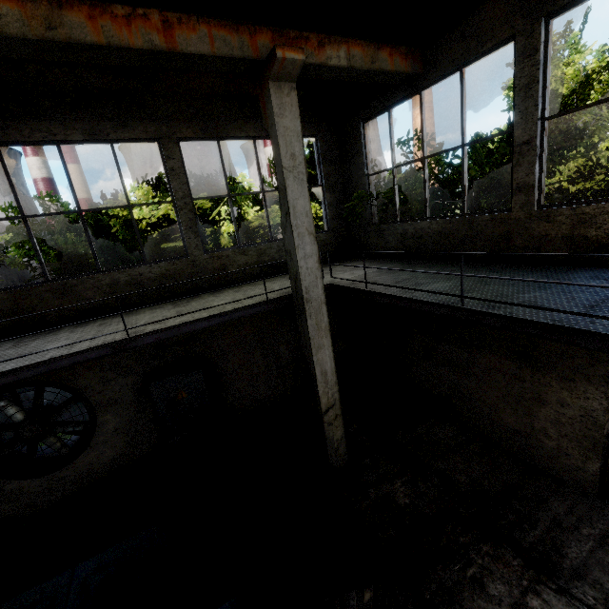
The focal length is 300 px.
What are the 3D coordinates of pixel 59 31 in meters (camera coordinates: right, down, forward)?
(-2.83, -3.15, 3.52)

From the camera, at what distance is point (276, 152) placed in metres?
5.07

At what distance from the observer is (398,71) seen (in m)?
5.79

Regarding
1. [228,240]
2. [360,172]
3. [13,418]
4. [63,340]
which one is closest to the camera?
[63,340]

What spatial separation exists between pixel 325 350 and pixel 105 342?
3.77 m

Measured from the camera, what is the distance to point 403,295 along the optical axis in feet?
15.3

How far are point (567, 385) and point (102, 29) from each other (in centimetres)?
857

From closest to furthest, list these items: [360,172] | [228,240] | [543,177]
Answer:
1. [543,177]
2. [360,172]
3. [228,240]

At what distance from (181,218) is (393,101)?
18.1 feet

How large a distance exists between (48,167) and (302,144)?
3245 inches

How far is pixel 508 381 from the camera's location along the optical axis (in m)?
6.14

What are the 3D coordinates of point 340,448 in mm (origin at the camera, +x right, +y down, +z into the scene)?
(776, 3137, 6625)

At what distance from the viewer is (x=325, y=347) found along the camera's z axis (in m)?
6.02

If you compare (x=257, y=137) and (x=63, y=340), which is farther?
(x=257, y=137)

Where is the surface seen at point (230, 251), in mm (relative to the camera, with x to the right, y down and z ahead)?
(-1892, -1355, 7812)

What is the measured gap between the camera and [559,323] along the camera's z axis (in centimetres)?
294

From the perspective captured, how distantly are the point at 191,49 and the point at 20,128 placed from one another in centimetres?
401

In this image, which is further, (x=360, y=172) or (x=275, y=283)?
(x=360, y=172)

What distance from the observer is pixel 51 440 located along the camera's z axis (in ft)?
21.9

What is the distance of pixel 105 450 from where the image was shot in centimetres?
717

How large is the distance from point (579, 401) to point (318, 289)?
15.8ft

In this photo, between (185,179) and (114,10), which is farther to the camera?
(185,179)

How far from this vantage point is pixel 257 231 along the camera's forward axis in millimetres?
12281
